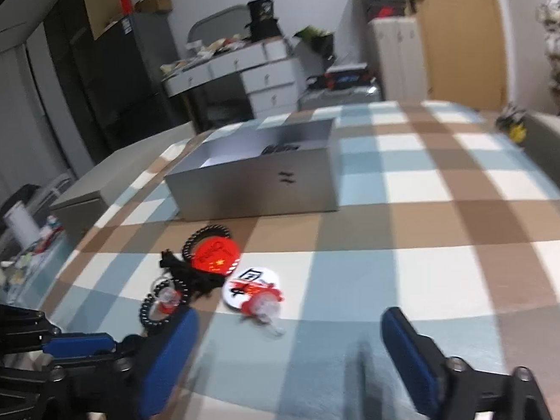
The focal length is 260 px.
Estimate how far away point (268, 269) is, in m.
0.206
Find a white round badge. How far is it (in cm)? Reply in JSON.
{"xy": [245, 282], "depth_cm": 19.2}
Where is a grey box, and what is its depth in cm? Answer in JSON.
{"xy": [226, 178], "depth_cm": 24.6}
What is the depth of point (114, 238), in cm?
32.6
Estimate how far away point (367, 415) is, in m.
0.108
